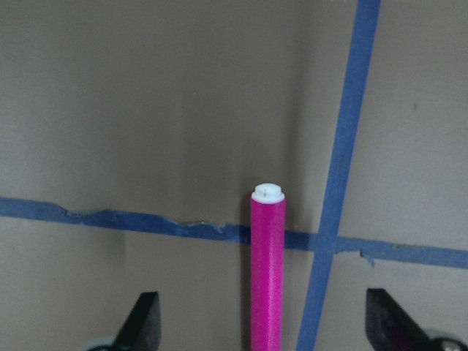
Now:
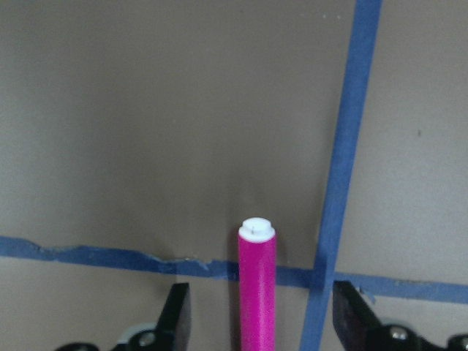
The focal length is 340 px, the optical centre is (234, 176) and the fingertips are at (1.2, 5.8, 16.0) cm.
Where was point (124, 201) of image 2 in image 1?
[146, 168]
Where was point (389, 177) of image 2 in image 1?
[388, 147]
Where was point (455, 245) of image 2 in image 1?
[448, 212]
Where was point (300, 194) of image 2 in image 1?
[307, 162]
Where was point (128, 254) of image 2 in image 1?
[149, 218]
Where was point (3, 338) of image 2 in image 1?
[29, 298]
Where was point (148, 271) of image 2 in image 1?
[167, 234]
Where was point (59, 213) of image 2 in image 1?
[85, 178]
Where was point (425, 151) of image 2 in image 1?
[420, 123]
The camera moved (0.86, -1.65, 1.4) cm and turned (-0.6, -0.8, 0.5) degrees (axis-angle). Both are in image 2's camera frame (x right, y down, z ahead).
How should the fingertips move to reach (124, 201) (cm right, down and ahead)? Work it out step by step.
In image 1: (146, 168)
Lens distortion: small
Corrected for the turn = (146, 168) rotated by (0.6, 0.8, -0.5) degrees = (151, 165)
Parallax in y = 165 - 201 = -36 px
Pixels from centre = 165 - 176 = -11 px
Depth = (focal length × move down - pixels from centre × move ahead) / parallax = (340 × (-1.65) - (-11) × 1.4) / (-36) = (-561 - (-15.4)) / (-36) = -545.6 / (-36) = 15.2 cm
Right of the camera = (x - centre x) × depth / focal length = (124 - 234) × 15.2 / 340 = -4.9 cm
Down from the camera = (y - centre y) × depth / focal length = (201 - 176) × 15.2 / 340 = 1.1 cm
From the fingertips = (right, down, depth) - fingertips = (-4.9, 1.1, 15.2) - (1.2, 5.8, 16.0) = (-6.1, -4.7, -0.8) cm
Would the fingertips close on that exact spot? no
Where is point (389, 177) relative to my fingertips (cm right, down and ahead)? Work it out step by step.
In image 1: (388, 147)
Lens distortion: small
Corrected for the turn = (388, 147) rotated by (0.6, 0.8, -0.5) degrees = (394, 142)
Parallax in y = 142 - 177 = -35 px
Pixels from centre = 142 - 176 = -34 px
Depth = (focal length × move down - pixels from centre × move ahead) / parallax = (340 × (-1.65) - (-34) × 1.4) / (-35) = (-561 - (-47.6)) / (-35) = -513.4 / (-35) = 14.7 cm
Right of the camera = (x - centre x) × depth / focal length = (389 - 234) × 14.7 / 340 = 6.7 cm
Down from the camera = (y - centre y) × depth / focal length = (177 - 176) × 14.7 / 340 = 0.0 cm
From the fingertips = (right, down, depth) - fingertips = (6.7, 0.0, 14.7) - (1.2, 5.8, 16.0) = (5.5, -5.8, -1.3) cm
Would the fingertips close on that exact spot? no
